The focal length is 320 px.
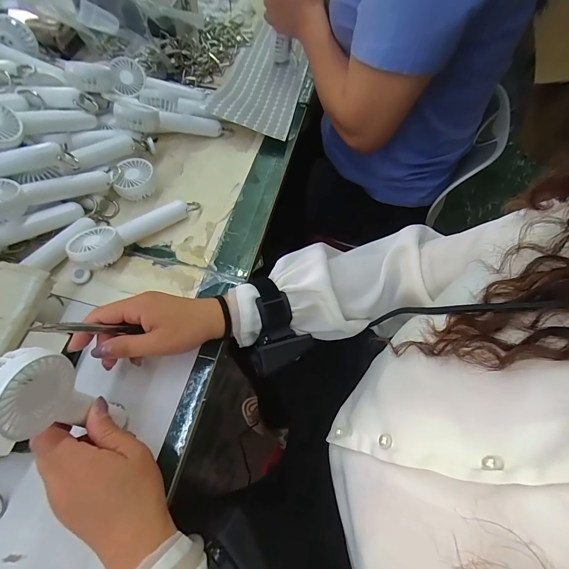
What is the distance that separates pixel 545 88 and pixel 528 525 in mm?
1652

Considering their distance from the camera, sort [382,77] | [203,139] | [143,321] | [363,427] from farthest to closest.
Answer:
[203,139], [382,77], [143,321], [363,427]

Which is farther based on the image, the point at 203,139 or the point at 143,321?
the point at 203,139

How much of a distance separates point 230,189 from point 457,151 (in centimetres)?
37.6

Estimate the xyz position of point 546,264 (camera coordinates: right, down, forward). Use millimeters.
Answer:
(160, -12, 196)

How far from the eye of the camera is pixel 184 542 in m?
0.247

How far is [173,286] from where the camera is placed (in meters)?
0.395

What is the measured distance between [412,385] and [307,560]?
0.333m

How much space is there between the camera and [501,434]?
17.9 cm

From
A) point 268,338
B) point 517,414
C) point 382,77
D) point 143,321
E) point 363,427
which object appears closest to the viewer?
point 517,414

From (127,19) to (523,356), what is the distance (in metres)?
0.694

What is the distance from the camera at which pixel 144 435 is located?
0.312 m

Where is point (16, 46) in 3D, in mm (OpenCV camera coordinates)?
(-401, -356, 479)

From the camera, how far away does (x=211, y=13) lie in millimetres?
670

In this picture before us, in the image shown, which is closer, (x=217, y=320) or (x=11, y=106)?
(x=217, y=320)

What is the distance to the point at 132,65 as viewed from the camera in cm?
50.2

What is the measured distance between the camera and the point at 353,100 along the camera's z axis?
0.422 metres

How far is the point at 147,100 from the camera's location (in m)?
0.479

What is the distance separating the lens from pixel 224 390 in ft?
3.292

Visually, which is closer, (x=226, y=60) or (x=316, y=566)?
(x=316, y=566)

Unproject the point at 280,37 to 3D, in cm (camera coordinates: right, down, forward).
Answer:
(-0.6, -43.8, 56.8)

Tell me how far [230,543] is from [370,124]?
0.501 meters

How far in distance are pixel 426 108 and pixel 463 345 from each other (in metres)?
0.381
